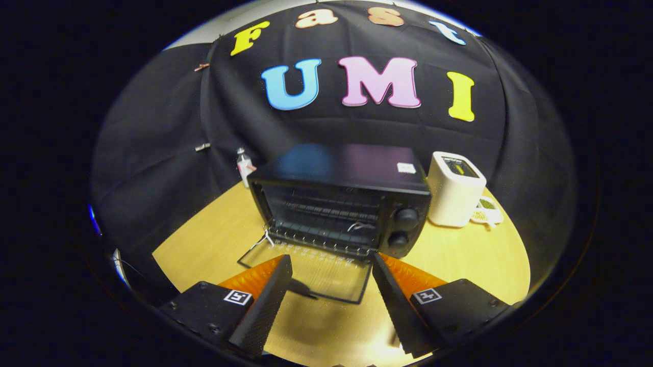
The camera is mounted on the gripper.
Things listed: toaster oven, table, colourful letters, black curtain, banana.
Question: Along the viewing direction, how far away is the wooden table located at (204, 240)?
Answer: 15.2 inches

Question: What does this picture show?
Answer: A two-fingered gripper faces an open black toaster oven on a wooden table, with colourful letters on a black cloth behind it.

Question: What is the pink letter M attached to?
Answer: The black cloth backdrop

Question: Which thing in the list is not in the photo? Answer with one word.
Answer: Banana

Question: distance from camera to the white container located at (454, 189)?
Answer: 12.2 inches

